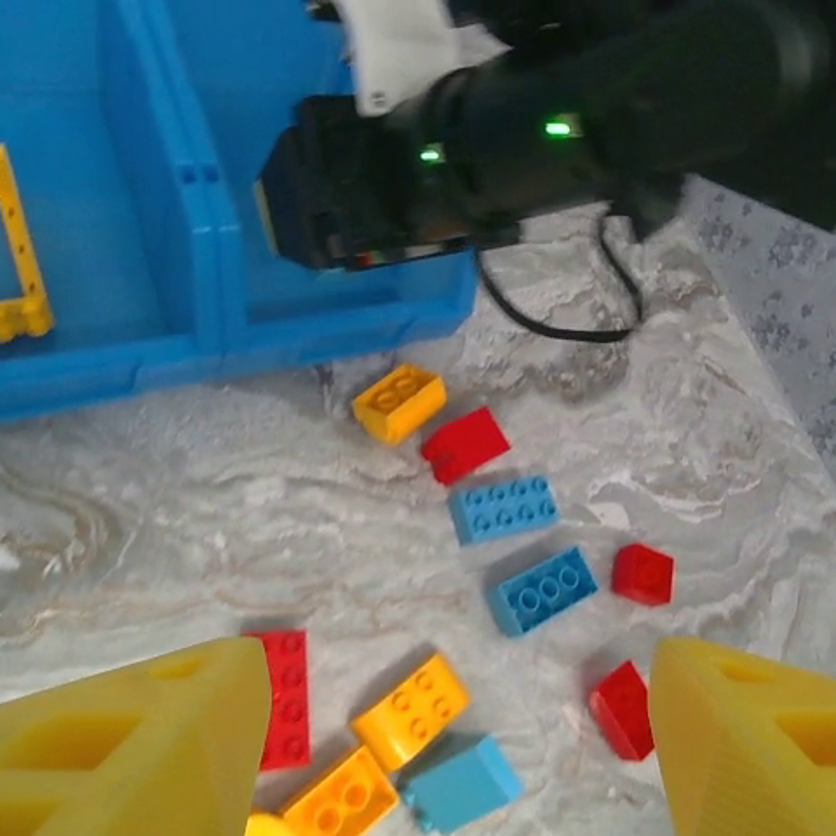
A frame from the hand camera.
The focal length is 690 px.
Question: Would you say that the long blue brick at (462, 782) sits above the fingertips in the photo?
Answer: No.

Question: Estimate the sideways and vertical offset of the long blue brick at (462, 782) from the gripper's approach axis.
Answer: Right: 0.3 centimetres, down: 23.2 centimetres.

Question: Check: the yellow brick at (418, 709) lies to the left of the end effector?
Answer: Yes.

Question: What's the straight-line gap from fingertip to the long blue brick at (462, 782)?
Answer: roughly 27.8 centimetres

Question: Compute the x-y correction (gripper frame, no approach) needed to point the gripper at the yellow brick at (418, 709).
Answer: Left: 1.9 centimetres, down: 21.7 centimetres.

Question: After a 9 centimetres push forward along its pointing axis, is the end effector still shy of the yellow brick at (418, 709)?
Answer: Yes.

